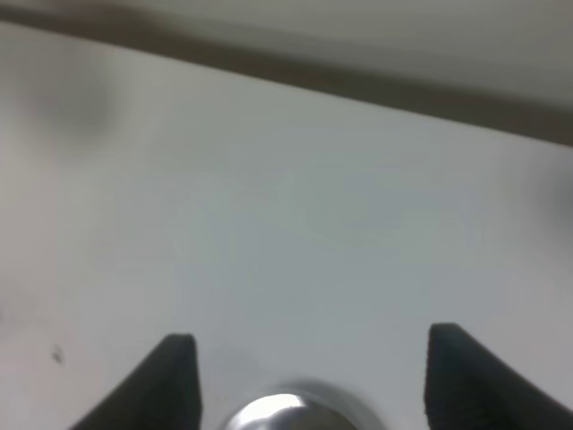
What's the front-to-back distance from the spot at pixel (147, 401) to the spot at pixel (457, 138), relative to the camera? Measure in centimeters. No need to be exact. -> 18
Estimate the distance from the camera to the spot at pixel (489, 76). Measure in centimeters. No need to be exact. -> 32
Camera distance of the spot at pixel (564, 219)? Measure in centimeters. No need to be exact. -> 24
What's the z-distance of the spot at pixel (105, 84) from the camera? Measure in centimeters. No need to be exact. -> 40
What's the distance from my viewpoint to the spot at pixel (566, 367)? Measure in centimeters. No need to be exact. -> 23
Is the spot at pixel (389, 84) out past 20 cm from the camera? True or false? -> true
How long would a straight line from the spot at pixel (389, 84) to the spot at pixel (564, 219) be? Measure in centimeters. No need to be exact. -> 17
